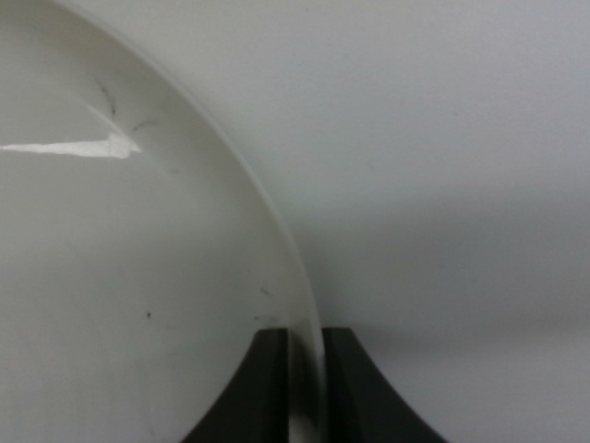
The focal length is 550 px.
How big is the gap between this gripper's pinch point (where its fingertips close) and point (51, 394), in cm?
5.7

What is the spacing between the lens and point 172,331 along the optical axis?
11.6 centimetres

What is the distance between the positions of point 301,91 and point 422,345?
0.057 meters

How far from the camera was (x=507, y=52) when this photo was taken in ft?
0.359

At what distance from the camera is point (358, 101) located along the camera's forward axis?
0.110 meters

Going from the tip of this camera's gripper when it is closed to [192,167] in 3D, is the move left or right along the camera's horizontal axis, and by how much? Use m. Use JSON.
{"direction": "left", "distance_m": 0.025}

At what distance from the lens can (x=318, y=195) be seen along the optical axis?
0.112m

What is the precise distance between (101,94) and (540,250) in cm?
9.3

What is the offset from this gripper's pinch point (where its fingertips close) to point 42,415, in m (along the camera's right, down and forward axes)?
(-0.059, 0.009, 0.001)

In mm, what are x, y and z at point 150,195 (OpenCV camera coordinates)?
(-30, -5, 113)

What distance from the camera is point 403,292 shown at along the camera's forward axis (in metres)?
0.114

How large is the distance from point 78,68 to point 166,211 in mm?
33

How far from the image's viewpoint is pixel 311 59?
0.357ft

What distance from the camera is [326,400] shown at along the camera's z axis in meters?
0.108

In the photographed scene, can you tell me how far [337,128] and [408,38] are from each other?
2.2 centimetres

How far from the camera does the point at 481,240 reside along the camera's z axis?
0.113 metres

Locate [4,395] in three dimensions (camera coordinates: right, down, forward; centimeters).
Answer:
(-6.3, 3.8, 11.9)

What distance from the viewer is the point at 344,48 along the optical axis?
0.109 metres

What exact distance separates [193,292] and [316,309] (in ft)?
0.085

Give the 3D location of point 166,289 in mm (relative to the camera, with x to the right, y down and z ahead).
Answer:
(-27, 14, 115)
